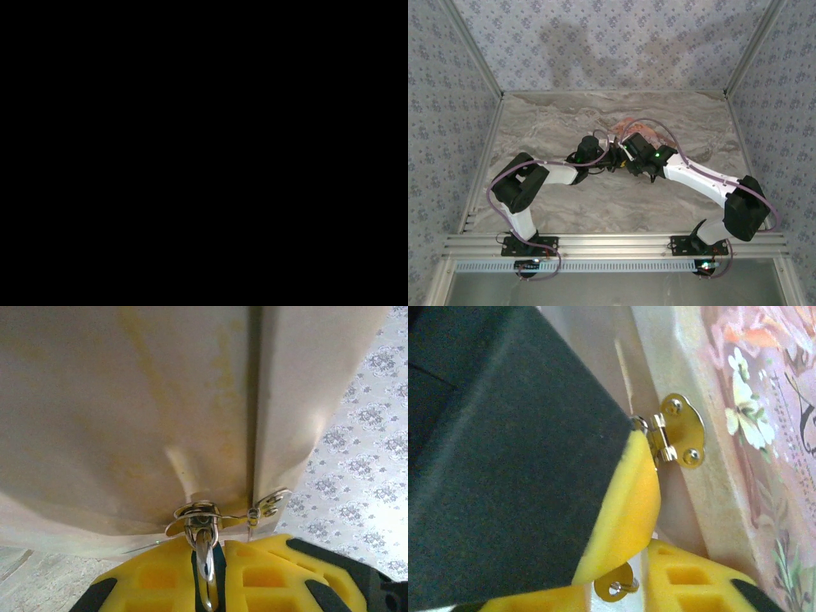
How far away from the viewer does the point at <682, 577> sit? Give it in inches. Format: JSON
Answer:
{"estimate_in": 2.9}
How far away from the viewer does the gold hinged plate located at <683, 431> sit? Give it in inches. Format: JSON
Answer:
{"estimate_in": 3.0}
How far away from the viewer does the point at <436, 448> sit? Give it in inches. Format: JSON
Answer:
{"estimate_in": 1.4}
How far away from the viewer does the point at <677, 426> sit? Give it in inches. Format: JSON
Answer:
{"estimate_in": 3.0}
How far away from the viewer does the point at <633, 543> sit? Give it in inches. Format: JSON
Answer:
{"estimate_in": 2.4}
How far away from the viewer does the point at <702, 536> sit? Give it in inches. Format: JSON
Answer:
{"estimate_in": 3.2}
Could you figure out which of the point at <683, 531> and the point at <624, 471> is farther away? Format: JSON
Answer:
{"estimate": "point at <683, 531>"}
